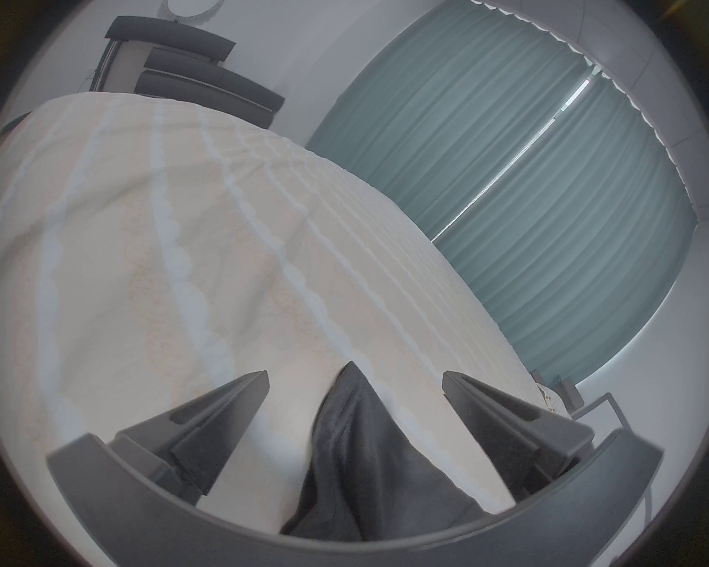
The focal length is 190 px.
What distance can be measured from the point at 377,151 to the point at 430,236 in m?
0.843

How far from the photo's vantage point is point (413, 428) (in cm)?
11.9

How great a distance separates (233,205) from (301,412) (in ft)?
0.552

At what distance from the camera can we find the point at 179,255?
0.087 meters

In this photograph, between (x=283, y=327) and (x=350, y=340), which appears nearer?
(x=283, y=327)

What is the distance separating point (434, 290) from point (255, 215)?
1.169 feet

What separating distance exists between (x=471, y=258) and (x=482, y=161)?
697mm

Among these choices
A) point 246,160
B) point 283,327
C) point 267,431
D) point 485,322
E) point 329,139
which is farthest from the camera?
point 329,139

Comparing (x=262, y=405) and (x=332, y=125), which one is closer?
(x=262, y=405)

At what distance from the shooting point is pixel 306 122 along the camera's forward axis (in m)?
1.507

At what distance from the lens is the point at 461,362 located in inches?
9.84

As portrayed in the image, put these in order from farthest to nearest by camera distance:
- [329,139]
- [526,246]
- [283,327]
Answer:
[329,139] → [526,246] → [283,327]

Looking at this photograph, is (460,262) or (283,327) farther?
(460,262)

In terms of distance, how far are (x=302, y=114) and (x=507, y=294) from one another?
2310 mm

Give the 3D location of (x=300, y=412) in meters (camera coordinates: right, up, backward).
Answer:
(-0.027, -0.064, -0.083)

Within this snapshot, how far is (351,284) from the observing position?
18.8 cm

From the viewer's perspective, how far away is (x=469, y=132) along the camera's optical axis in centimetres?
101.6

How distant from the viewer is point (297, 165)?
0.336 m

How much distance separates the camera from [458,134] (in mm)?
1061

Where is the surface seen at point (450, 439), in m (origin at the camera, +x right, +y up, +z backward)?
(0.088, -0.141, -0.132)

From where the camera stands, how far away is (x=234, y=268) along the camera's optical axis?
11.0 centimetres

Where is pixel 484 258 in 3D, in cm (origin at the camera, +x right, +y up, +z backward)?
(90.7, 18.0, -116.8)

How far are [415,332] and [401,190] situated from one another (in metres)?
1.437
